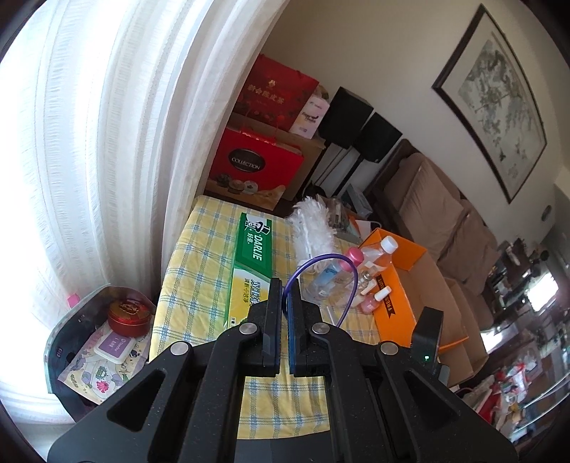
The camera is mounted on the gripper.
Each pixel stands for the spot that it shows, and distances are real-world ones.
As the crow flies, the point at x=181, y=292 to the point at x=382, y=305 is 36 cm.
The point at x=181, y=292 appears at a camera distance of 27 cm.
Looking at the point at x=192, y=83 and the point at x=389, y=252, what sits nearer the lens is the point at x=192, y=83.
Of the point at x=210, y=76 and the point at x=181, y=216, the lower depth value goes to the point at x=210, y=76.
